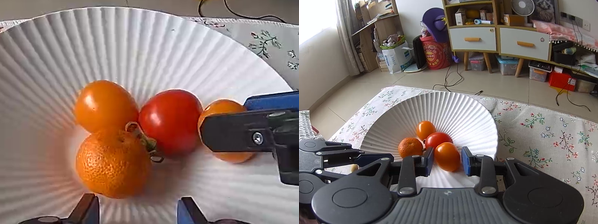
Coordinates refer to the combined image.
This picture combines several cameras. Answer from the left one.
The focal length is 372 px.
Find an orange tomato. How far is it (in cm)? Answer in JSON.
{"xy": [105, 106], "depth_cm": 20.3}
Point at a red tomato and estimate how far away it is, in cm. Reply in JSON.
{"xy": [171, 121], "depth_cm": 19.8}
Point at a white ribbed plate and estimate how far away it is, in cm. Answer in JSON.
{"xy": [10, 98], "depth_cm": 20.7}
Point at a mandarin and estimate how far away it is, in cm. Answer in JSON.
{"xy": [113, 163], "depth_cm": 17.0}
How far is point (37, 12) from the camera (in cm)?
95.5
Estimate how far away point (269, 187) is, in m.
0.181
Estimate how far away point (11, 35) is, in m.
0.226
